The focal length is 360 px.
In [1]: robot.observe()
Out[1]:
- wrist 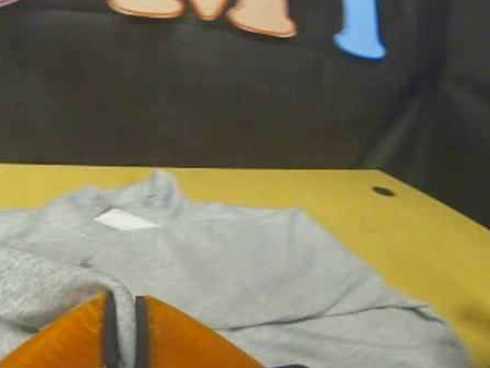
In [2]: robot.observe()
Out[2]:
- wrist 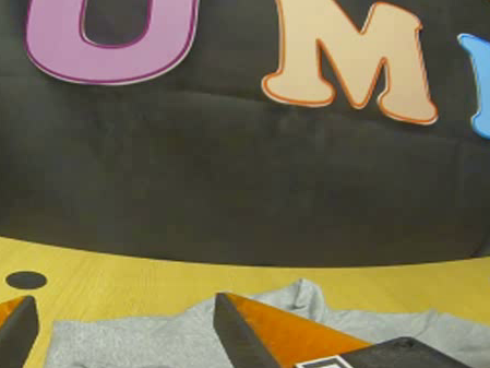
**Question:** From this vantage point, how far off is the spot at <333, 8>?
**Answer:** about 0.498 m

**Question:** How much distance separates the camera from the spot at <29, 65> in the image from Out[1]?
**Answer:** about 0.425 m

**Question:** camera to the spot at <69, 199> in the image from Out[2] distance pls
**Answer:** about 0.473 m

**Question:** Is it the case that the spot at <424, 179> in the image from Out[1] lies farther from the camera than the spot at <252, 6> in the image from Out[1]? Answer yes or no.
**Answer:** yes

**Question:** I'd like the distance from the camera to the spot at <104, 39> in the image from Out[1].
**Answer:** about 0.467 m

